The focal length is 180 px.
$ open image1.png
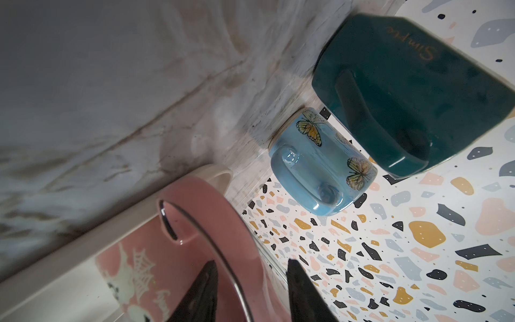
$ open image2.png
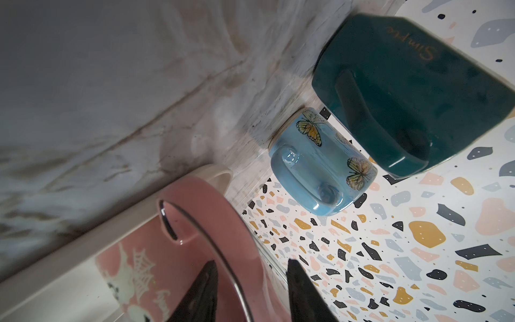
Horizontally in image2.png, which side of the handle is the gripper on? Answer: Left
